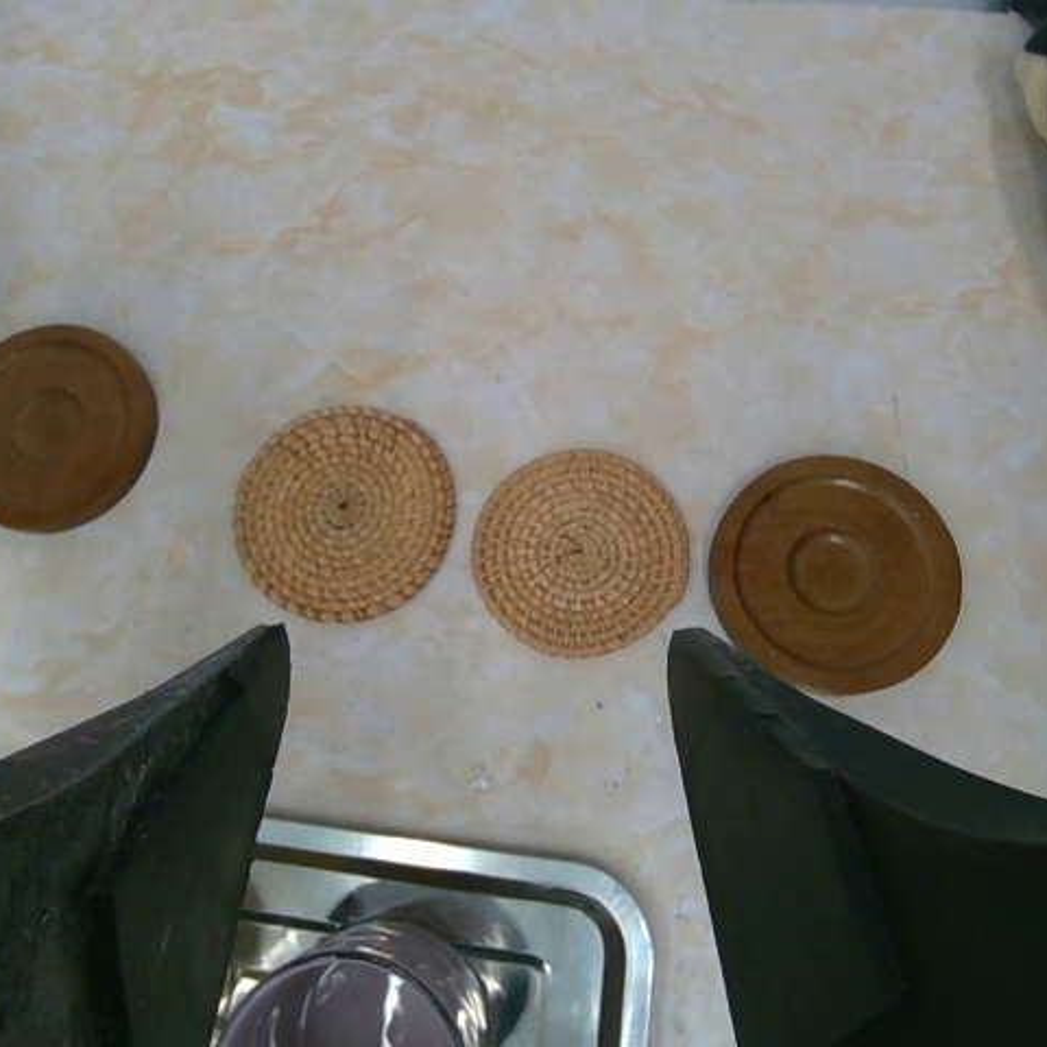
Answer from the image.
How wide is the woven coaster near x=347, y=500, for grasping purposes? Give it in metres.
0.106
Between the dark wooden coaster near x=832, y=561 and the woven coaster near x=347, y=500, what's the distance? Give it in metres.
0.225
